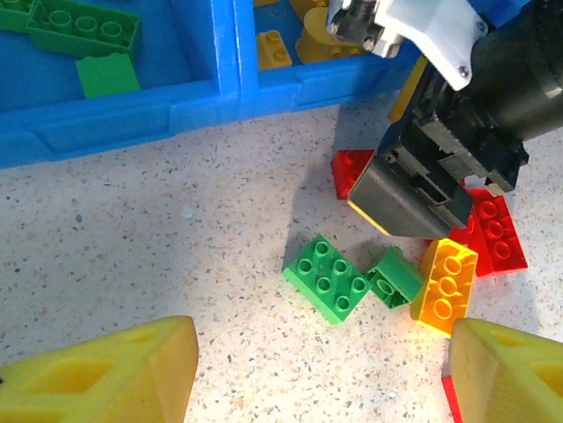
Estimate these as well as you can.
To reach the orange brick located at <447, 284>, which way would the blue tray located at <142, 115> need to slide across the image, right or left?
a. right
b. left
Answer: a
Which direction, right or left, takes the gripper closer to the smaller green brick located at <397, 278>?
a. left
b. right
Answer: b
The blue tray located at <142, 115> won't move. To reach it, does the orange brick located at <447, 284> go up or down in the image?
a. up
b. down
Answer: a
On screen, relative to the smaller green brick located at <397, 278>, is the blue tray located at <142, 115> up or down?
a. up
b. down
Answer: a
